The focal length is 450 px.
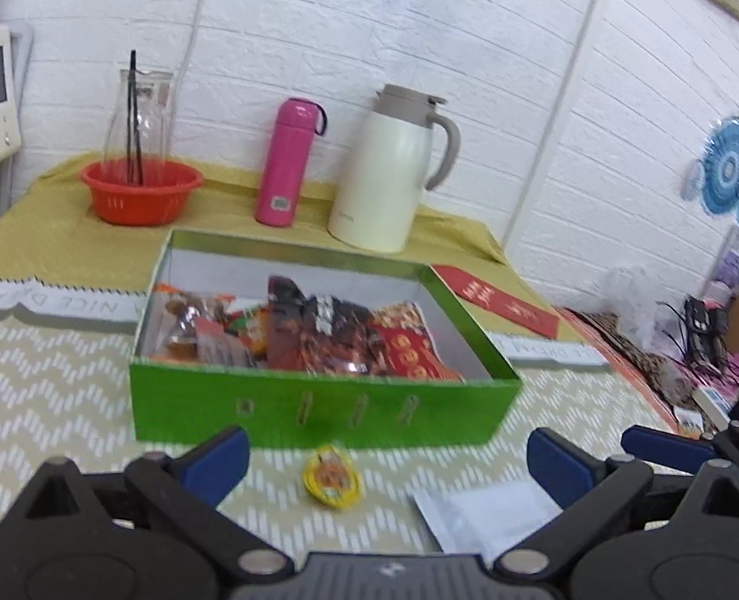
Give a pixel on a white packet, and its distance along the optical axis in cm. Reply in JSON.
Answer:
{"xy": [478, 515], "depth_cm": 25.3}

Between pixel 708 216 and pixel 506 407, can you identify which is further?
pixel 708 216

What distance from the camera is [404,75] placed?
0.688 metres

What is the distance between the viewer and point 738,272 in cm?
117.3

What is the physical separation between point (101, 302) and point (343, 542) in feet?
1.026

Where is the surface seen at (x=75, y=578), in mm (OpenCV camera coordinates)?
(-43, 39, 44)

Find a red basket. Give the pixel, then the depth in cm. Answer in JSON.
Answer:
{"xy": [142, 191], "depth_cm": 49.9}

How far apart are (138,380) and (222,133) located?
544 mm

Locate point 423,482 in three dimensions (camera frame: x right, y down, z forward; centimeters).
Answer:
(3.8, 13.1, 30.1)

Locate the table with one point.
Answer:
(10, 380)

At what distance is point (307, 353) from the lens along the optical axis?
1.063 feet

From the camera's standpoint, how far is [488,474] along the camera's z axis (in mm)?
323

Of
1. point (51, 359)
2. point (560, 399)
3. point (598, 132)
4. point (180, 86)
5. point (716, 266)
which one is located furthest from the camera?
point (716, 266)

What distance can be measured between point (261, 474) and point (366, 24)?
669mm

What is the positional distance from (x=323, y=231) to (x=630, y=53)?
29.81 inches

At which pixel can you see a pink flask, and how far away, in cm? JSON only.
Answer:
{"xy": [287, 164], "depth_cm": 64.4}

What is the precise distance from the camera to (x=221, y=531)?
0.063 metres

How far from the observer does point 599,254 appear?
981 millimetres

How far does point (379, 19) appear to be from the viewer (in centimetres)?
62.8

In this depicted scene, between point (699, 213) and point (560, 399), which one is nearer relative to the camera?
point (560, 399)

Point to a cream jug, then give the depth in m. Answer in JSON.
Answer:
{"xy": [391, 170], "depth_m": 0.649}

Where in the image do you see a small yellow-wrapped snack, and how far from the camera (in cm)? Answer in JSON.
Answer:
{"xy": [332, 474], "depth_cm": 26.6}

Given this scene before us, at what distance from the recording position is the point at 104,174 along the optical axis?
51.3 cm
